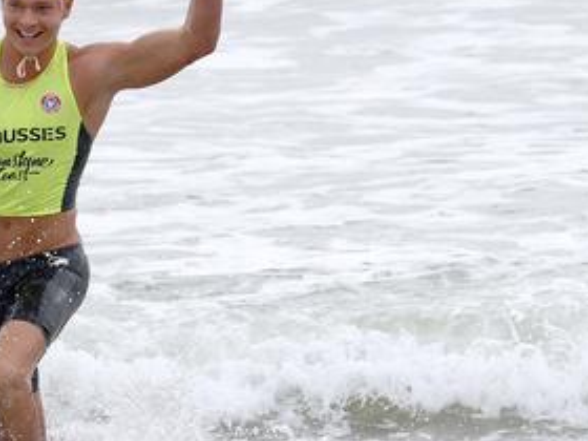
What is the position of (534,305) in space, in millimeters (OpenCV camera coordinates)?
(902, 319, 17010)

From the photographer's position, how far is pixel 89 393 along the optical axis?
632 inches

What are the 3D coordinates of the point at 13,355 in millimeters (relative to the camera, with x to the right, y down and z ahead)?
(-684, 331, 11034)

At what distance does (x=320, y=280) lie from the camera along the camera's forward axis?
18.3 m

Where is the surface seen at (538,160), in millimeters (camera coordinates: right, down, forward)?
(1209, -296, 22409)

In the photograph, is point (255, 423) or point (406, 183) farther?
point (406, 183)

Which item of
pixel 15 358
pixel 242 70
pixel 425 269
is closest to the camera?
pixel 15 358

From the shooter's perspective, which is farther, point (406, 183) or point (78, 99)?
point (406, 183)

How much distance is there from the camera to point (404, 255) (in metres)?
18.9

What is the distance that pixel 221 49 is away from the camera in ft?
97.6

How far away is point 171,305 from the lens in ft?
58.1

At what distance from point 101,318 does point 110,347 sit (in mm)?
680

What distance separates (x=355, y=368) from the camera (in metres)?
15.8

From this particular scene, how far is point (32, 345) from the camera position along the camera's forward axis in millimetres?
11152

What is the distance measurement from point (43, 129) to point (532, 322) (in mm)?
5487

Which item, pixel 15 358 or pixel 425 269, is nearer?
pixel 15 358

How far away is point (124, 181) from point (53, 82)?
1070 cm

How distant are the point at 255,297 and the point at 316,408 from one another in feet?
7.42

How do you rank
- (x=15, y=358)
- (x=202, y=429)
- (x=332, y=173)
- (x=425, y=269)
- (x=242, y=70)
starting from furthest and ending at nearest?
(x=242, y=70), (x=332, y=173), (x=425, y=269), (x=202, y=429), (x=15, y=358)

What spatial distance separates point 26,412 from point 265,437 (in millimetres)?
4138

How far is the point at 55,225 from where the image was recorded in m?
11.7

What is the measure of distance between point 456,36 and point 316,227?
9.84m

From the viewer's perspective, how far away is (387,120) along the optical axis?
2478 cm
